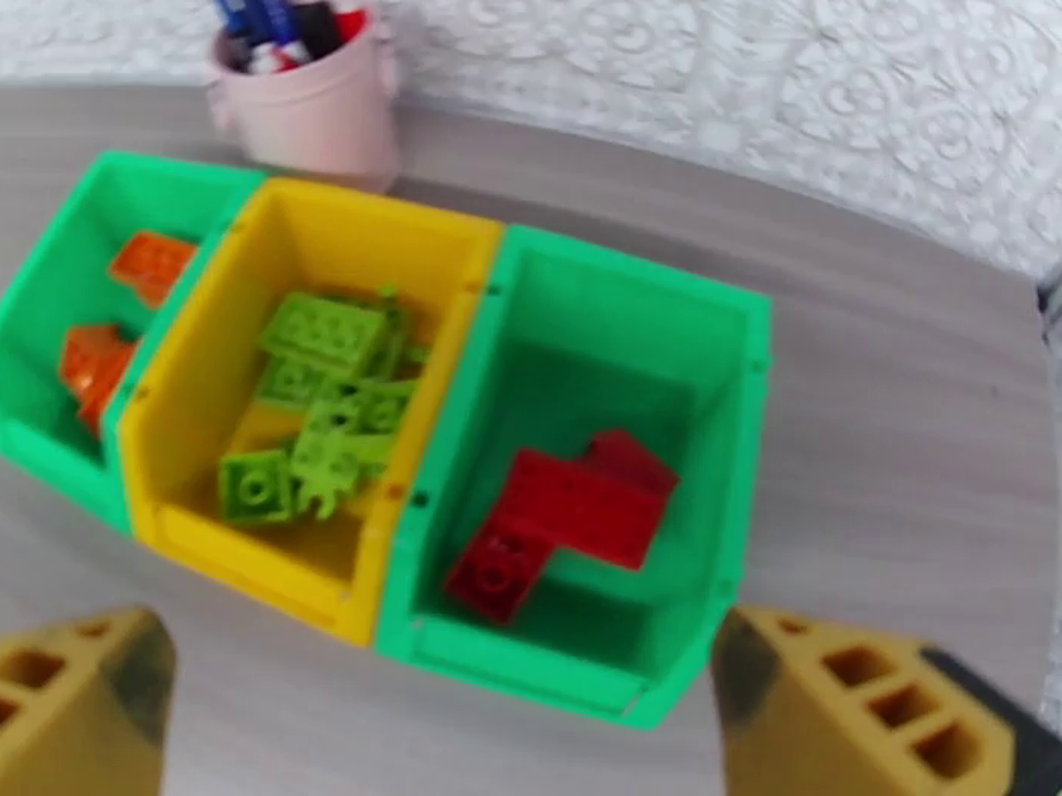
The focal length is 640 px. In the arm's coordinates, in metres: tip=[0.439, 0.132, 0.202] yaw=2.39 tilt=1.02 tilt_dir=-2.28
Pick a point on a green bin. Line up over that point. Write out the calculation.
Green bin: at (743, 372)
Spot straight below the gripper: (485, 669)
Offset right in the image ≈ 0.105 m
Offset up in the image ≈ 0.103 m
Image right, in the arm's axes = (cos(yaw), sin(yaw)) = (cos(2.39), sin(2.39)) = (-0.731, 0.683)
Image up, in the arm's axes = (-sin(yaw), cos(yaw)) = (-0.683, -0.731)
Move = offset right × image right + offset up × image up = 0.105 × (-0.731, 0.683) + 0.103 × (-0.683, -0.731) = (-0.147, -0.004) m
Goal = tip + move = (0.439, 0.132) + (-0.147, -0.004) = (0.292, 0.128) m
Distance to move = √((-0.147)² + (-0.004)²) = 0.147 m
Lined up before the move (within 0.02 m)? 0.147 ≥ 0.02, so no
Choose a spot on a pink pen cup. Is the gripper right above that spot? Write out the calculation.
Pink pen cup: at (310, 101)
Spot straight below the gripper: (485, 669)
Offset right in the image ≈ -0.077 m
Offset up in the image ≈ 0.250 m
Image right, in the arm's axes = (cos(yaw), sin(yaw)) = (cos(2.39), sin(2.39)) = (-0.731, 0.683)
Image up, in the arm's axes = (-sin(yaw), cos(yaw)) = (-0.683, -0.731)
Move = offset right × image right + offset up × image up = -0.077 × (-0.731, 0.683) + 0.250 × (-0.683, -0.731) = (-0.114, -0.235) m
Goal = tip + move = (0.439, 0.132) + (-0.114, -0.235) = (0.325, -0.103) m
Distance to move = √((-0.114)² + (-0.235)²) = 0.261 m
Lined up (within 0.02 m)? 0.261 ≥ 0.02, so no
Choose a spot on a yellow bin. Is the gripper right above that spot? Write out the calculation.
Yellow bin: at (189, 389)
Spot straight below the gripper: (485, 669)
Offset right in the image ≈ -0.124 m
Offset up in the image ≈ 0.111 m
Image right, in the arm's axes = (cos(yaw), sin(yaw)) = (cos(2.39), sin(2.39)) = (-0.731, 0.683)
Image up, in the arm's axes = (-sin(yaw), cos(yaw)) = (-0.683, -0.731)
Move = offset right × image right + offset up × image up = -0.124 × (-0.731, 0.683) + 0.111 × (-0.683, -0.731) = (0.015, -0.166) m
Goal = tip + move = (0.439, 0.132) + (0.015, -0.166) = (0.454, -0.034) m
Distance to move = √(0.015² + (-0.166)²) = 0.167 m
Lined up (within 0.02 m)? 0.167 ≥ 0.02, so no
